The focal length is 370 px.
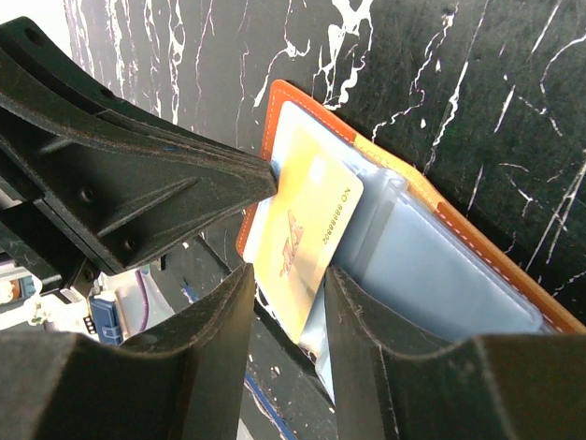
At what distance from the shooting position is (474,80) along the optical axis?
0.102 meters

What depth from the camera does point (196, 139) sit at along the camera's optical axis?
165 millimetres

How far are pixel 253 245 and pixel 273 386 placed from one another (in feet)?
0.373

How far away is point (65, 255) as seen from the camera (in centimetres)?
15.2

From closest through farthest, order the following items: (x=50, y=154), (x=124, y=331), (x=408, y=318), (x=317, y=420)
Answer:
1. (x=408, y=318)
2. (x=50, y=154)
3. (x=317, y=420)
4. (x=124, y=331)

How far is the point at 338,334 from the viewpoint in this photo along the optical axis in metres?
0.102

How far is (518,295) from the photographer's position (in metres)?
0.089

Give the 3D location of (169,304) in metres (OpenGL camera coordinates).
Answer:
(-0.138, -0.095, -0.408)

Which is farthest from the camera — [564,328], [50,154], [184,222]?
[184,222]

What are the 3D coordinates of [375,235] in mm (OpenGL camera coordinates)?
(27, -5, -123)

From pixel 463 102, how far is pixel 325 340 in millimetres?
108

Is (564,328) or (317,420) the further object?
(317,420)

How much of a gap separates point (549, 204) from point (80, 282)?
0.555ft

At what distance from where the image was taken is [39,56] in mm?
139

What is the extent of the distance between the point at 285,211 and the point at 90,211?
3.23 inches

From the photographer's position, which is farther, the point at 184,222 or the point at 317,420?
the point at 317,420

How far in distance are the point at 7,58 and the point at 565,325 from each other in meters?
0.188

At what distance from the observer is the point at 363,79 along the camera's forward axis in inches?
5.20

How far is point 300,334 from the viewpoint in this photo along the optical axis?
168mm

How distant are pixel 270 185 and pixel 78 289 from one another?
0.302 feet

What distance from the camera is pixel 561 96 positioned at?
87 mm

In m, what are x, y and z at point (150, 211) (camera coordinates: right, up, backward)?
(-0.064, 0.004, -0.165)

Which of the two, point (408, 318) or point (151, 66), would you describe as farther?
point (151, 66)
